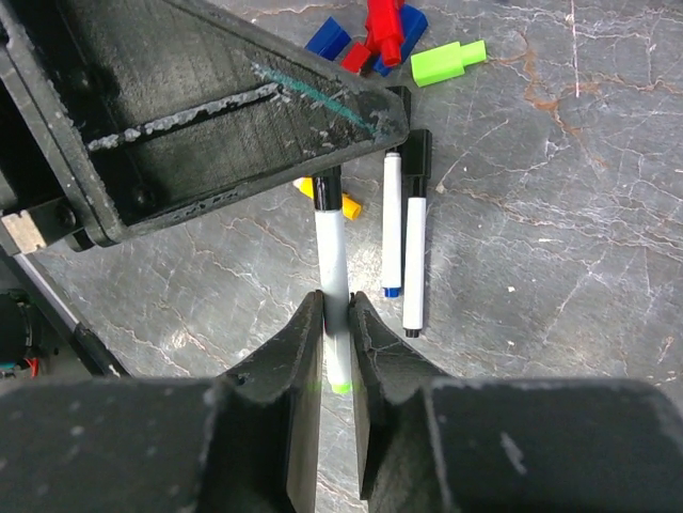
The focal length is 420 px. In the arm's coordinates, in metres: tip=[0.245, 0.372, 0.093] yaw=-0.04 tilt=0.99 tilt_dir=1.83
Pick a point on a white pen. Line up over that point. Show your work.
White pen: pixel (418, 144)
Where the gripper would land: (395, 294)
Offset right in the picture ≈ 0.015 m
Offset up in the picture ≈ 0.074 m
Picture right, in the arm's axes = (cos(yaw), sin(yaw)) = (cos(-0.04), sin(-0.04)) = (0.999, -0.040)
Picture up, in the arm's axes = (-sin(yaw), cos(yaw)) = (0.040, 0.999)
Move = offset right · picture right + offset up · picture up = 0.015 · (0.999, -0.040) + 0.074 · (0.040, 0.999) = (0.018, 0.073) m
Target = tip + move = (0.245, 0.372) + (0.018, 0.073) = (0.263, 0.445) m
Length of the move = √(0.018² + 0.073²) = 0.075 m
Lined up before moving (within 0.02 m)? 0.075 ≥ 0.02, so no
